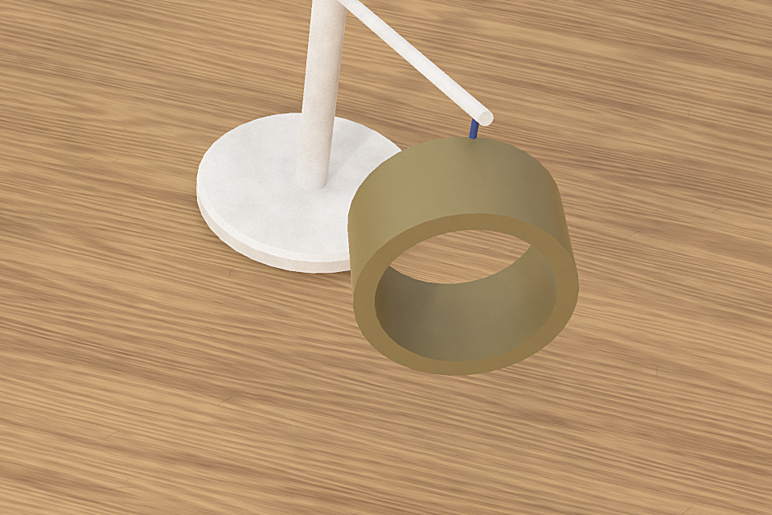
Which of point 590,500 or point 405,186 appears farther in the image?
point 590,500

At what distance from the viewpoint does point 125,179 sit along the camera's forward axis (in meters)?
0.908

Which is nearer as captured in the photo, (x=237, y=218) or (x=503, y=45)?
(x=237, y=218)

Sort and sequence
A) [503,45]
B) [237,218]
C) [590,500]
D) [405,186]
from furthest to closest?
[503,45] → [237,218] → [590,500] → [405,186]

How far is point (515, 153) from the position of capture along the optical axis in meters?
0.684

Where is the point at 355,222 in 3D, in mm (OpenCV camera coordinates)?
(-13, -15, 689)

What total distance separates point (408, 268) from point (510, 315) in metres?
0.171

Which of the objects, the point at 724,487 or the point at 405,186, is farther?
the point at 724,487

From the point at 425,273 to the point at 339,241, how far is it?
0.050m

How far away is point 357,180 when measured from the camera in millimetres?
907

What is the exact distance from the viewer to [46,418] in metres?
0.776

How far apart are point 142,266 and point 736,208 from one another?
0.342 metres

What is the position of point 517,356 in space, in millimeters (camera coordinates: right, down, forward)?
(56, 42, 705)

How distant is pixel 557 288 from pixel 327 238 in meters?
0.217

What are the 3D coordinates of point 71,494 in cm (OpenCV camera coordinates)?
(-14.3, 10.7, 74.5)

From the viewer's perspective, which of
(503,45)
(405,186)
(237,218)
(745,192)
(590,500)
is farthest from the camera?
(503,45)

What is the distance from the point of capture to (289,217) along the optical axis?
87.8cm

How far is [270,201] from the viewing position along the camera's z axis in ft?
2.908

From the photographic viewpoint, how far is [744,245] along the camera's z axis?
3.035 feet

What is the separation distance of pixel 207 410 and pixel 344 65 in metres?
0.295

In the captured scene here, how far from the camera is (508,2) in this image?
107.8cm

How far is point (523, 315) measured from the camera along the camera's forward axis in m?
0.709

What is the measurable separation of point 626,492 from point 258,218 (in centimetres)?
24.4
